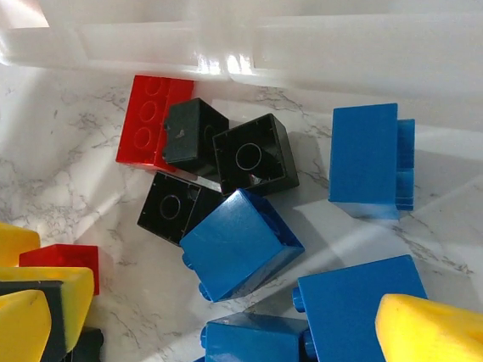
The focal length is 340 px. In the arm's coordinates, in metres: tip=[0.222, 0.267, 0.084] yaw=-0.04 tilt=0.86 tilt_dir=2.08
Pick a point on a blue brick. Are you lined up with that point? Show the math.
Blue brick: pixel (249, 348)
Going straight down, the gripper lands at: (294, 297)
Error right in the picture: about -0.007 m
Error up in the picture: about -0.017 m
Picture right, in the arm's axes = (cos(yaw), sin(yaw)) = (cos(-0.04), sin(-0.04)) = (0.999, -0.040)
Picture up, in the arm's axes = (-sin(yaw), cos(yaw)) = (0.040, 0.999)
Move = error right * picture right + error up * picture up = -0.007 * (0.999, -0.040) + (-0.017) * (0.040, 0.999) = (-0.008, -0.017) m
New position = tip + move = (0.222, 0.267) + (-0.008, -0.017) = (0.214, 0.250) m
Distance to move = sqrt((-0.008)^2 + (-0.017)^2) = 0.019 m
Lined up (within 0.02 m)? 0.019 < 0.02, so yes
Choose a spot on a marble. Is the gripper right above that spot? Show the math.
Marble: pixel (29, 141)
Going straight down, the gripper lands at: (294, 297)
Error right in the picture: about -0.229 m
Error up in the picture: about 0.122 m
Picture right, in the arm's axes = (cos(yaw), sin(yaw)) = (cos(-0.04), sin(-0.04)) = (0.999, -0.040)
Picture up, in the arm's axes = (-sin(yaw), cos(yaw)) = (0.040, 0.999)
Move = error right * picture right + error up * picture up = -0.229 * (0.999, -0.040) + 0.122 * (0.040, 0.999) = (-0.224, 0.131) m
New position = tip + move = (0.222, 0.267) + (-0.224, 0.131) = (-0.002, 0.398) m
Distance to move = sqrt((-0.224)^2 + 0.131^2) = 0.259 m
Lined up (within 0.02 m)? 0.259 >= 0.02, so no
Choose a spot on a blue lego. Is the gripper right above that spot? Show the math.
Blue lego: pixel (373, 161)
Going straight down, the gripper lands at: (294, 297)
Error right in the picture: about 0.043 m
Error up in the picture: about 0.043 m
Picture right, in the arm's axes = (cos(yaw), sin(yaw)) = (cos(-0.04), sin(-0.04)) = (0.999, -0.040)
Picture up, in the arm's axes = (-sin(yaw), cos(yaw)) = (0.040, 0.999)
Move = error right * picture right + error up * picture up = 0.043 * (0.999, -0.040) + 0.043 * (0.040, 0.999) = (0.045, 0.041) m
New position = tip + move = (0.222, 0.267) + (0.045, 0.041) = (0.267, 0.308) m
Distance to move = sqrt(0.045^2 + 0.041^2) = 0.061 m
Lined up (within 0.02 m)? 0.061 >= 0.02, so no
